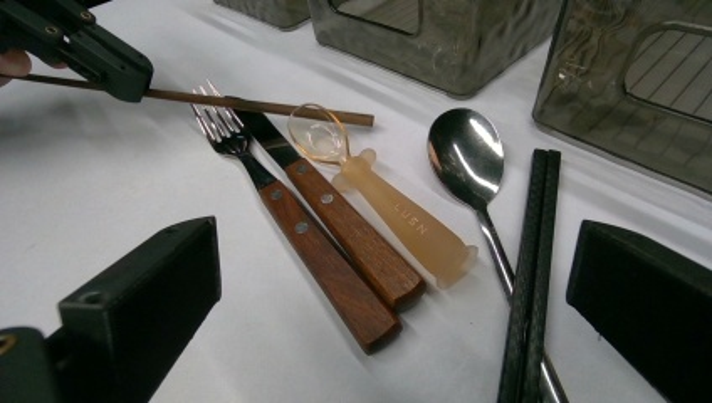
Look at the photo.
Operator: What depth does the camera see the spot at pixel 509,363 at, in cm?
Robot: Around 11.9 cm.
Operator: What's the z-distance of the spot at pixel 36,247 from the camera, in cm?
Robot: Around 19.4 cm.
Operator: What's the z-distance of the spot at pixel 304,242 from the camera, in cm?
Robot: Around 15.5 cm.
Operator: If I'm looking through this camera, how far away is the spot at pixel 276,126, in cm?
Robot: Around 23.0 cm.
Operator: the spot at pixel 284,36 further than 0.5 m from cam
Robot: No.
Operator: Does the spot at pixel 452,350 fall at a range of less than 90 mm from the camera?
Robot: No.
